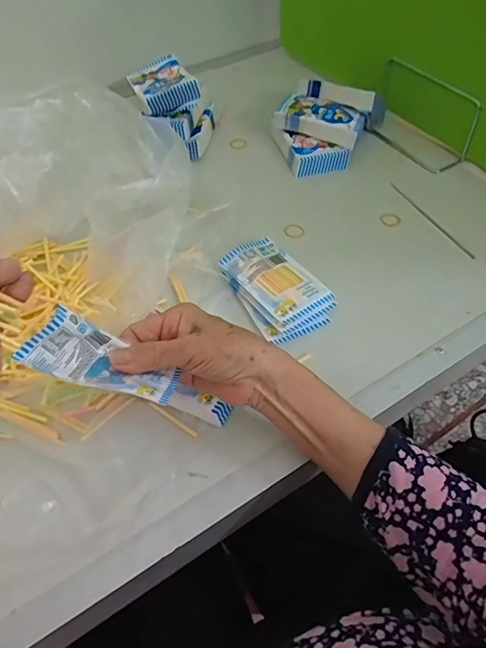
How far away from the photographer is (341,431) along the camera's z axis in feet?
1.126

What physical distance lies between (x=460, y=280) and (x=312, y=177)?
0.210 m

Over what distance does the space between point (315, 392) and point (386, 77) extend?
0.512 m

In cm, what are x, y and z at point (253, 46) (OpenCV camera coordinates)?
(2.0, -50.8, 88.7)

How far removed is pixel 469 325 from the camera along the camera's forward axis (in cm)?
44.6

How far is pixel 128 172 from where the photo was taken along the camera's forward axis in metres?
0.511

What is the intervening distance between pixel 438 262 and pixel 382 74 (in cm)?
32.1

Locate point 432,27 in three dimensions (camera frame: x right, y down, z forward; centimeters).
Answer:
(19.0, -29.7, 48.5)

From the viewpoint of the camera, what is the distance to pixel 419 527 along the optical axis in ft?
1.057

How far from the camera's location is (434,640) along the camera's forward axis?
0.336 m

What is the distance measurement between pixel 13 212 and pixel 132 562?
298mm

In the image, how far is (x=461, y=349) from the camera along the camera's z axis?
434 millimetres

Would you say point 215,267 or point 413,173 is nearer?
point 215,267

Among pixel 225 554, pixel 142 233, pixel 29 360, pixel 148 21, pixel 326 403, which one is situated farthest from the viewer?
pixel 148 21

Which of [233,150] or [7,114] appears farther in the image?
[233,150]

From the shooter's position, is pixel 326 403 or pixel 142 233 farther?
pixel 142 233

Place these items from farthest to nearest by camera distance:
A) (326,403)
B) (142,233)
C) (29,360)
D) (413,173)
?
1. (413,173)
2. (142,233)
3. (326,403)
4. (29,360)

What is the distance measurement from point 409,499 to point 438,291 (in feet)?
0.773

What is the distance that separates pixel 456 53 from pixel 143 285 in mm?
380

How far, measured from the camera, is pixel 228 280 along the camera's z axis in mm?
479

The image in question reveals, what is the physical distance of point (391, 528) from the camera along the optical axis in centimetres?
33.3

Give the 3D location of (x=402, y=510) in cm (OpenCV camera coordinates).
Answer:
(10.7, 12.6, 32.6)

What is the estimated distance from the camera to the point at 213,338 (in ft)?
1.129
